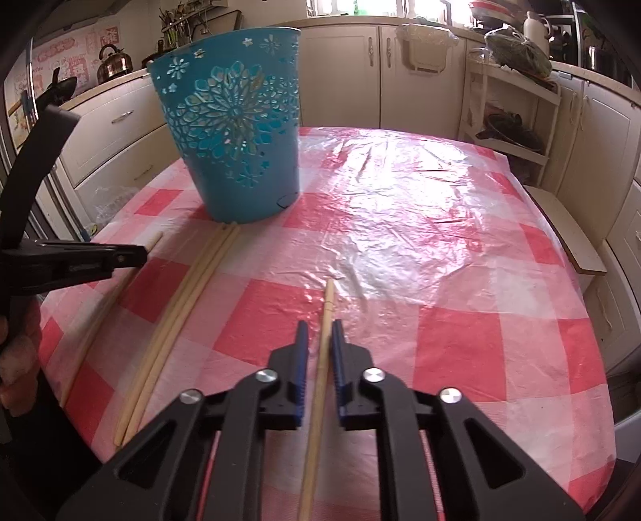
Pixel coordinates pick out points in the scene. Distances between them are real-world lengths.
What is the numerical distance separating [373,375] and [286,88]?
18.7 cm

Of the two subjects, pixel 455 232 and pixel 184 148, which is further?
pixel 455 232

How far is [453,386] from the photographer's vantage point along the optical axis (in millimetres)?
101

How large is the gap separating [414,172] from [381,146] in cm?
9.1

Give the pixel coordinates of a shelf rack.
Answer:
(513, 116)

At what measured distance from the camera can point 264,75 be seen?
124mm

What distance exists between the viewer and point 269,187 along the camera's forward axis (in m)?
0.194

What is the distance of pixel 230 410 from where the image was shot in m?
0.060

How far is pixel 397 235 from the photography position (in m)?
0.184

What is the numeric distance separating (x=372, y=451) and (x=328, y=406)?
31mm

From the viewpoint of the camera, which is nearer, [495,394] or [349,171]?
[495,394]

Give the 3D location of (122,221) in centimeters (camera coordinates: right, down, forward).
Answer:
(-25.9, -6.2, 24.0)

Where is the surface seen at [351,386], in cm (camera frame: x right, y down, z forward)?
(1.1, 4.1, 7.7)

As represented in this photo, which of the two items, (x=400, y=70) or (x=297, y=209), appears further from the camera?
(x=400, y=70)

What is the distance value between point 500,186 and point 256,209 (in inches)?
11.26

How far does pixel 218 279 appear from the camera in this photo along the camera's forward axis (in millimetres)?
167

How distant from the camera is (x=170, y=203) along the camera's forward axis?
253 mm

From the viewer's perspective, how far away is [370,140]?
1.085 feet

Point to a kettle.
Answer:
[114,62]
